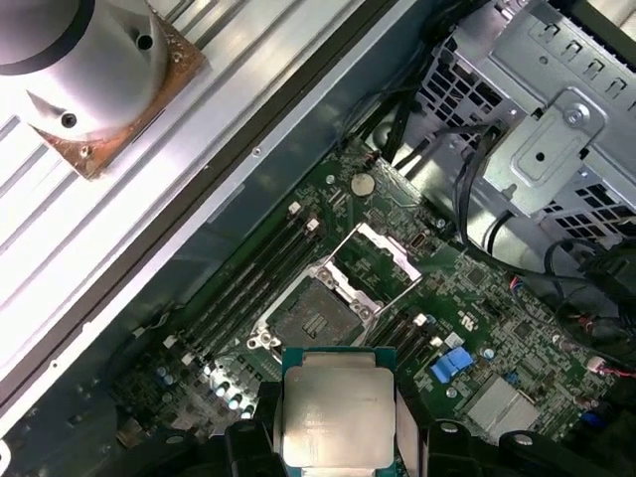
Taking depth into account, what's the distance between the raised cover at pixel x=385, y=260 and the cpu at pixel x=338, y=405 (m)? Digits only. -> 0.195
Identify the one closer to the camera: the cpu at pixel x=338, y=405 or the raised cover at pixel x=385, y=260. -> cpu
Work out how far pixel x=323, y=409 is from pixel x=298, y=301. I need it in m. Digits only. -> 0.180
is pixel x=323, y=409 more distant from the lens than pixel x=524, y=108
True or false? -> False.
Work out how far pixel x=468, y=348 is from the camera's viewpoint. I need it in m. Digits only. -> 0.326
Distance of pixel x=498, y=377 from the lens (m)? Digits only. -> 0.317
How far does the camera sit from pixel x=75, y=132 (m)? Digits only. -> 0.338
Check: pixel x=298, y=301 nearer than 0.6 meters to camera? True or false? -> True.
